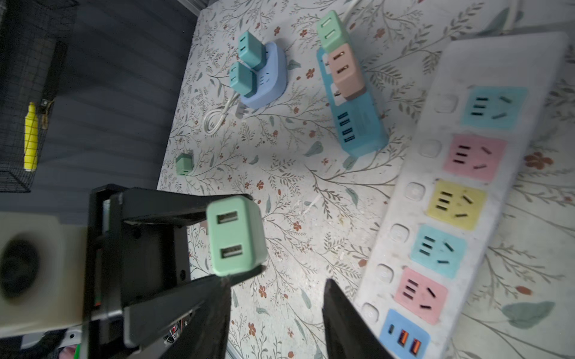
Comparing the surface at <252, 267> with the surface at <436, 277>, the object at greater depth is the surface at <436, 277>.
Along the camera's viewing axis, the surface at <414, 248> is 0.19 m out.
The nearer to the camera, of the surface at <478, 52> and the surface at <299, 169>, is the surface at <478, 52>.
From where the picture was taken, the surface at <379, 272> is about 0.20 m away.
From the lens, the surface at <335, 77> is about 0.22 m away.
